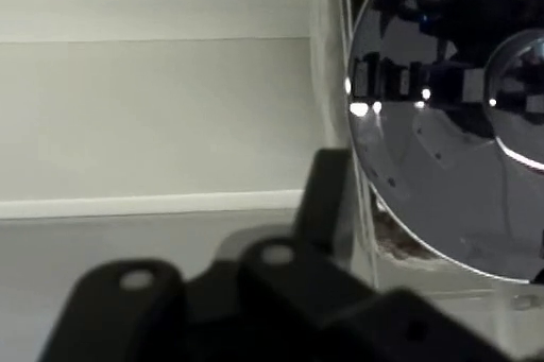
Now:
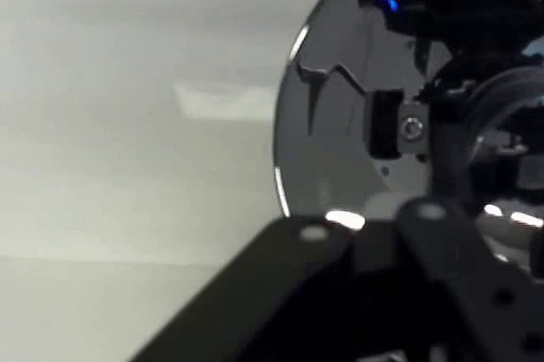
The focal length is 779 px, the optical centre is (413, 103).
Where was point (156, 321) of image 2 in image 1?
[176, 103]
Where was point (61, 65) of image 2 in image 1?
out of view
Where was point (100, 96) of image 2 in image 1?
out of view
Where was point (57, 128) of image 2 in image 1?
out of view
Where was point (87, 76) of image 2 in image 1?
out of view
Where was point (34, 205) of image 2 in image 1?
out of view
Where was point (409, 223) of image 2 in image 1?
on the gripper
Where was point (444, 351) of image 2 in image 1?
on the gripper
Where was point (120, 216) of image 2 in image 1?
out of view
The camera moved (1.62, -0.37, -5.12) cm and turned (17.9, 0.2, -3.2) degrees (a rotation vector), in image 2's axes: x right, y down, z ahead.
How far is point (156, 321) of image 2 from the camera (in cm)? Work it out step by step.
Match in image 1: (176, 103)
Lens distortion: small
Without the rotation = (176, 103) rotated by (-17.9, -0.2, 3.2) degrees = (155, 340)
Parallax in y = 340 − 321 = 19 px
Pixels from centre = 340 − 103 = 237 px
Depth = (focal length × move down − pixels from centre × move ahead) ÷ parallax = (779 × (-0.37) − 237 × (-5.12)) ÷ 19 = (-288.23 − (-1213.44)) ÷ 19 = 925.21 ÷ 19 = 48.7 cm
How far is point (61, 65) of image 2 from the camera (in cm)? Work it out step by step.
Match in image 1: out of view, so can't triangulate
Depth ≈ 39.8 cm
